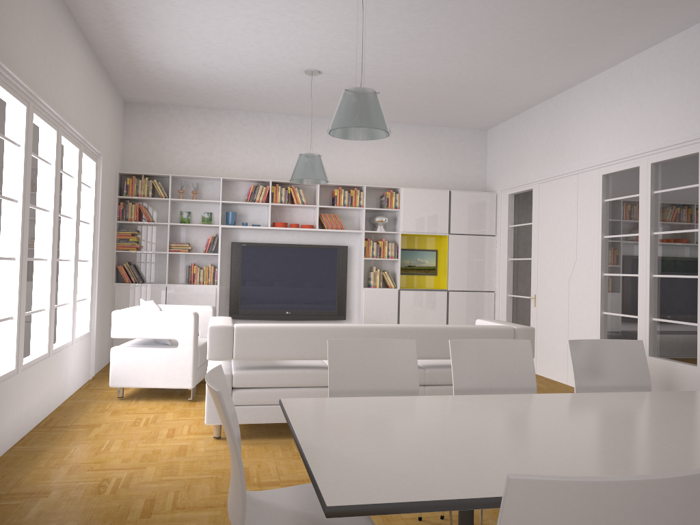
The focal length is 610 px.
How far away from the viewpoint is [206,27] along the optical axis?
5.64 meters

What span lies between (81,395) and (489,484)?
205 inches

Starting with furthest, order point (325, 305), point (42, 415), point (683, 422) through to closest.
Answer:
1. point (325, 305)
2. point (42, 415)
3. point (683, 422)

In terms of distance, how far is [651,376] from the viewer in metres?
5.70

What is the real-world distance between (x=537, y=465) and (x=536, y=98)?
6618 mm

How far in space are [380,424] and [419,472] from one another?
53cm

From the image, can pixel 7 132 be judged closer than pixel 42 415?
Yes

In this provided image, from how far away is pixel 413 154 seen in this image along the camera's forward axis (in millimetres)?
9195

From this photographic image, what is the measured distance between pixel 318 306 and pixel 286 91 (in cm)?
301

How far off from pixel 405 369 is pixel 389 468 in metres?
1.41

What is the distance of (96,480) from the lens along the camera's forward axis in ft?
11.8

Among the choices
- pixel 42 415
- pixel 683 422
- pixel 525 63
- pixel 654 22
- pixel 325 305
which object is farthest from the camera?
pixel 325 305

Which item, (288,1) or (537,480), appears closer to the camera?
(537,480)

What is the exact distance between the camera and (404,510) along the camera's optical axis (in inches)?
58.8

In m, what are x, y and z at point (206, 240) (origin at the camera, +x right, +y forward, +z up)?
(-2.00, 8.45, 0.13)

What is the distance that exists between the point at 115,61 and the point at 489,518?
19.5 ft

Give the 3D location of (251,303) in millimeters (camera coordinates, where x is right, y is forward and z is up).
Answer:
(-1373, 8481, -756)

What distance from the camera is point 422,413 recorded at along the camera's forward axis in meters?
2.42

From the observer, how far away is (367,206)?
893 cm

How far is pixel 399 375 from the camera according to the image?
313 cm

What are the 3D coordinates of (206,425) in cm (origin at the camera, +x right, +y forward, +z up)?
(-116, 488, -141)

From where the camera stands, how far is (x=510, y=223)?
8671 mm

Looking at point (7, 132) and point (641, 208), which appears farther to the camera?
point (641, 208)
